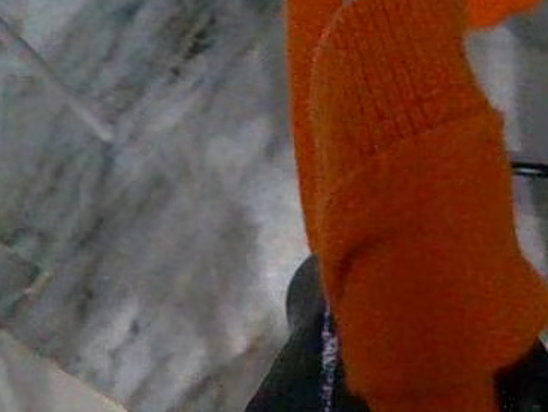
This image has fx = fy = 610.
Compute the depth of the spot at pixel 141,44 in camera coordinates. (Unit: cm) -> 100.0 cm
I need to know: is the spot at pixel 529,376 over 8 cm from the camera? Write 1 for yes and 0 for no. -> 0
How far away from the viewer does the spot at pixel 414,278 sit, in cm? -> 5.5 cm
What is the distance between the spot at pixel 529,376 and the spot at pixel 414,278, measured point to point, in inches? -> 0.7 in
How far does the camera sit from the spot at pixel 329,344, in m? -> 0.064 m
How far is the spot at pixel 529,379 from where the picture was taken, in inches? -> 2.4 in
